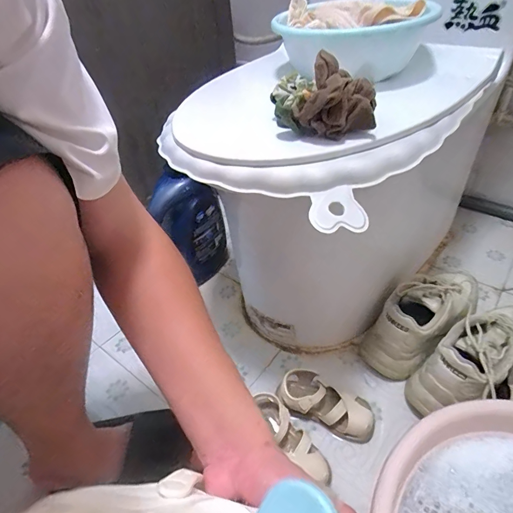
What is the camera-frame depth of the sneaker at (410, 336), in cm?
66.6
